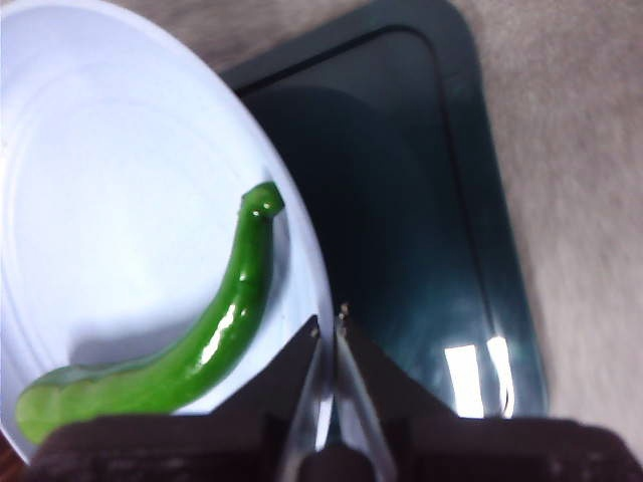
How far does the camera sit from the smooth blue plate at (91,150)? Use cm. 17.9 cm
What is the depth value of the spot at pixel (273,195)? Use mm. 136 mm
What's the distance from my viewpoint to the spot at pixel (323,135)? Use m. 0.172 m
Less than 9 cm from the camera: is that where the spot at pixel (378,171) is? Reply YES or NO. NO
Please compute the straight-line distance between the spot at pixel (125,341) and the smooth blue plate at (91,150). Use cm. 8.2 cm
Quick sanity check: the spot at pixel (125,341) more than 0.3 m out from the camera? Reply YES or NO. NO
